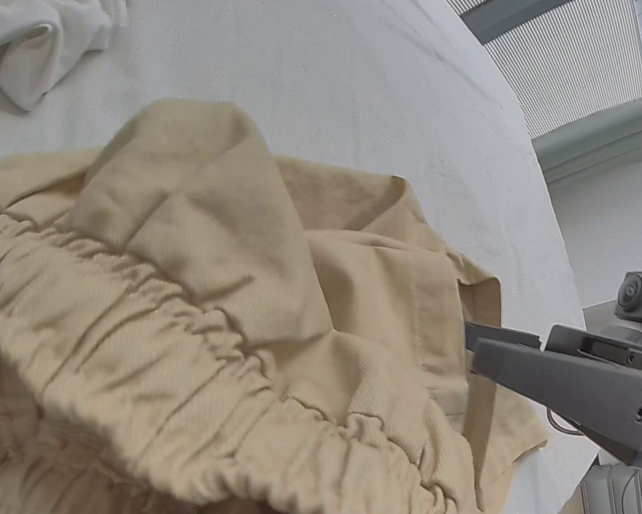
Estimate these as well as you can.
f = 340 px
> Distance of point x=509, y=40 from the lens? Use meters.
I'd say 1.179 meters.
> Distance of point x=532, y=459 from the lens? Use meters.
I'd say 0.298 meters.
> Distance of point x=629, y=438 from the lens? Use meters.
I'd say 0.076 meters.
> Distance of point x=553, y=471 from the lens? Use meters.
I'd say 0.331 meters.
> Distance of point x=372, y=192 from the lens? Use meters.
I'd say 0.206 meters.
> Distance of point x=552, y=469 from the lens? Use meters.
I'd say 0.330 meters.
